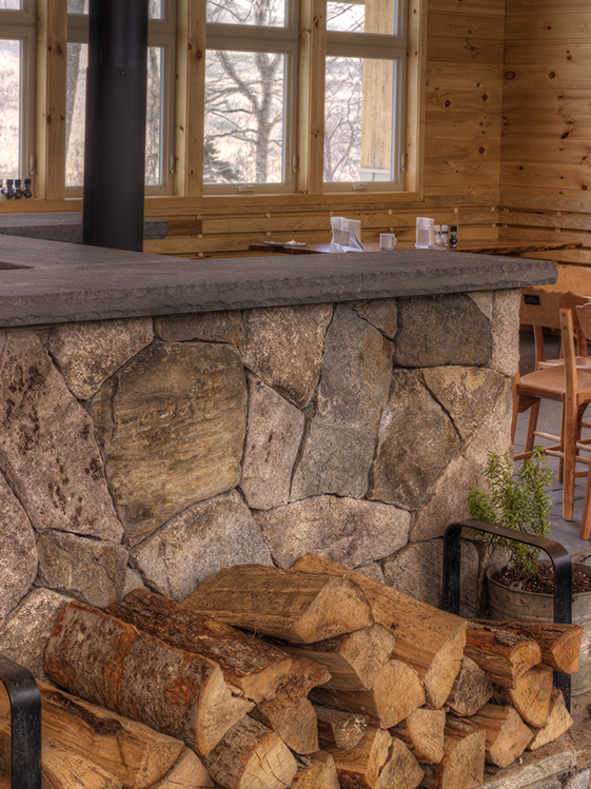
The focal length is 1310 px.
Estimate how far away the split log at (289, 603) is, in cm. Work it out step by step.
Edge pixels: (192, 592), (372, 622)
Actual size ≈ 35.7 cm
Size in pixels = √((372 − 192)² + (622 − 592)²) = 182 px
Distance = focal length × actual size ÷ size in pixels = 1310 × 35.7 ÷ 182 = 257.0 cm
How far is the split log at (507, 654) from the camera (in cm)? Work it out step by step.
Edge pixels: (466, 640), (540, 661)
Actual size ≈ 16.3 cm
Size in pixels = √((540 − 466)² + (661 − 640)²) = 77 px
Distance = focal length × actual size ÷ size in pixels = 1310 × 16.3 ÷ 77 = 277.3 cm
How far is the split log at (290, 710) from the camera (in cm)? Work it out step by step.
Edge pixels: (325, 668), (279, 736)
Actual size ≈ 15.0 cm
Size in pixels = √((325 − 279)² + (736 − 668)²) = 82 px
Distance = focal length × actual size ÷ size in pixels = 1310 × 15.0 ÷ 82 = 239.6 cm
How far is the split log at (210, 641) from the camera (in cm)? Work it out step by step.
Edge pixels: (120, 600), (279, 682)
Actual size ≈ 33.8 cm
Size in pixels = √((279 − 120)² + (682 − 600)²) = 179 px
Distance = focal length × actual size ÷ size in pixels = 1310 × 33.8 ÷ 179 = 247.4 cm
